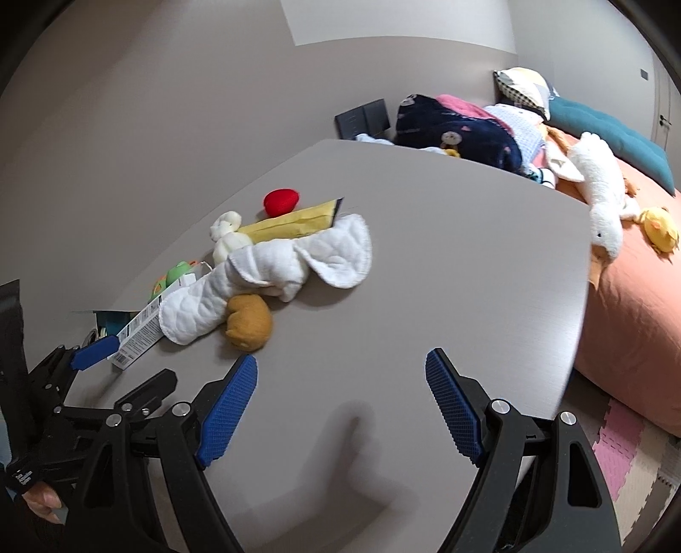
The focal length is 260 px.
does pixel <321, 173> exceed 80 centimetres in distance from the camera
nope
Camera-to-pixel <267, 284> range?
19.7 centimetres
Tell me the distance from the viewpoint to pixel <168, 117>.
25.7 centimetres
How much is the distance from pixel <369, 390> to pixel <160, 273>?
33.0 centimetres
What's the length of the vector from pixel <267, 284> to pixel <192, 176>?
28.4 centimetres
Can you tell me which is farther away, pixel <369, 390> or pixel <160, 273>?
pixel <160, 273>
